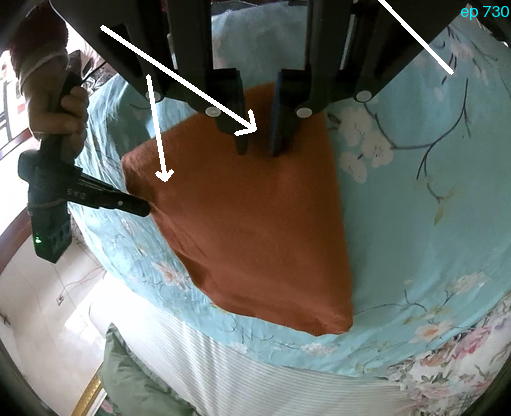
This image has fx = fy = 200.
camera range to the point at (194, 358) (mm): 460
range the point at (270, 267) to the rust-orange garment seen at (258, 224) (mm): 52
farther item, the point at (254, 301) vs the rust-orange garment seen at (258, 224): point at (254, 301)
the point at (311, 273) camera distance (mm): 165
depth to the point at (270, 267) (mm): 183
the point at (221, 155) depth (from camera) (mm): 146
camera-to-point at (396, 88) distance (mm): 94
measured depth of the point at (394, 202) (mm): 140
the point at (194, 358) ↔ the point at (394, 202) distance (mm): 682
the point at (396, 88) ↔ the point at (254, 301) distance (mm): 284
